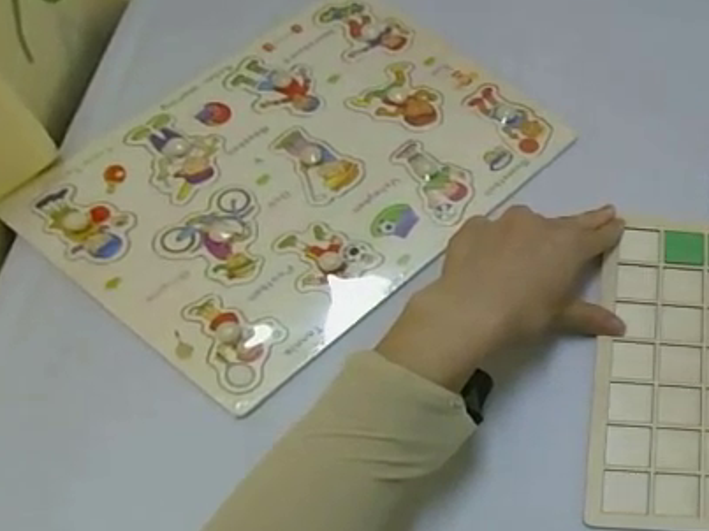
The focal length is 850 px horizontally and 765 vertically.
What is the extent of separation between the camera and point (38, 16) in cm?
65.8

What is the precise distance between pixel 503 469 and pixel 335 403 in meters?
0.14

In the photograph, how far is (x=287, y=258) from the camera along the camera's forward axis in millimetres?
572

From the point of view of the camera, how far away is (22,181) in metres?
0.63

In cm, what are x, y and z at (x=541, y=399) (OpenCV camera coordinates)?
(10.7, 8.9, 49.8)

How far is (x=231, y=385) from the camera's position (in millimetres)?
538

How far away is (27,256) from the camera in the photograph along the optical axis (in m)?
0.61

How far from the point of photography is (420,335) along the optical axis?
422mm

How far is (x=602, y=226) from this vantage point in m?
0.53

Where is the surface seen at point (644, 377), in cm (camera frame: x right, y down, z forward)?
(16.9, 7.5, 48.9)

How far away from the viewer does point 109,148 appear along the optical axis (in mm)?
636

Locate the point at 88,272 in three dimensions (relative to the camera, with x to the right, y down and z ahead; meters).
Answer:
(-0.152, 0.006, 0.593)

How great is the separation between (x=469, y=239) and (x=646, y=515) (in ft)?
0.66

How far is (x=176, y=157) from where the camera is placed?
0.62 meters
